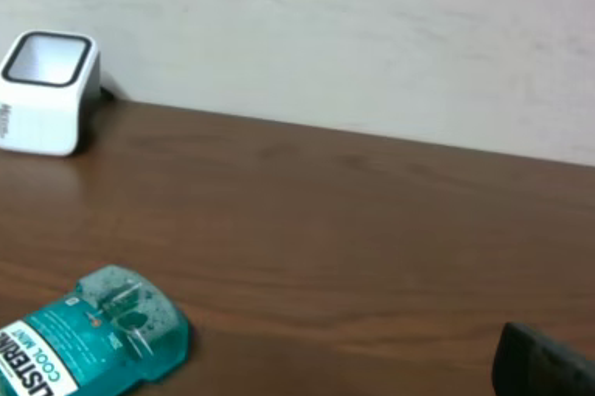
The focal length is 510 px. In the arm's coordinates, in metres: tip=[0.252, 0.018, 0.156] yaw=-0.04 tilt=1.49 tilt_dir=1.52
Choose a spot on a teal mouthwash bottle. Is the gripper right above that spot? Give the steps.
Teal mouthwash bottle: at (104, 340)
Going straight down, the gripper lands: below the image
Gap right in the image ≈ -0.057 m
Gap up in the image ≈ 0.127 m
Image right, in the arm's axes = (cos(yaw), sin(yaw)) = (cos(-0.04), sin(-0.04)) = (0.999, -0.040)
Image up, in the arm's axes = (-sin(yaw), cos(yaw)) = (0.040, 0.999)
Move = gap right · image right + gap up · image up = -0.057 · (0.999, -0.040) + 0.127 · (0.040, 0.999) = (-0.052, 0.129) m
New position = tip + move = (0.252, 0.018) + (-0.052, 0.129) = (0.200, 0.147) m
Distance to move = √((-0.052)² + 0.129²) = 0.139 m
Lined up (within 0.02 m)? 0.139 ≥ 0.02, so no
